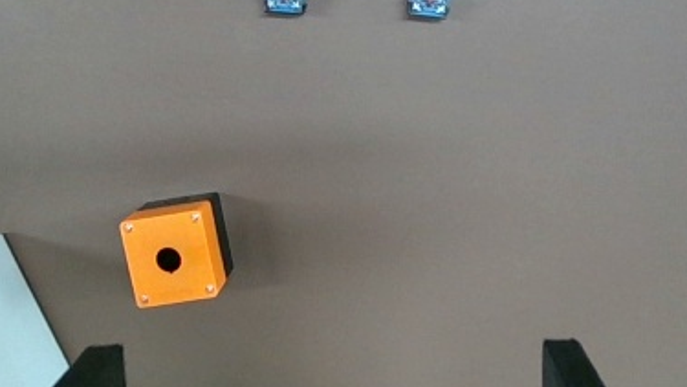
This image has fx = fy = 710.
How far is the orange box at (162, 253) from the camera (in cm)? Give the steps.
Real size ≈ 8.8 cm
Edge pixels: (126, 261), (228, 240)
Apparent size = √((228 − 126)² + (261 − 240)²) = 104 px
Depth = focal length × real size / apparent size = 710 × 8.8 / 104 = 60.1 cm
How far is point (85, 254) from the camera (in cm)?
66.8
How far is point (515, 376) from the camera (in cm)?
67.5
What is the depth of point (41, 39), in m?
0.644
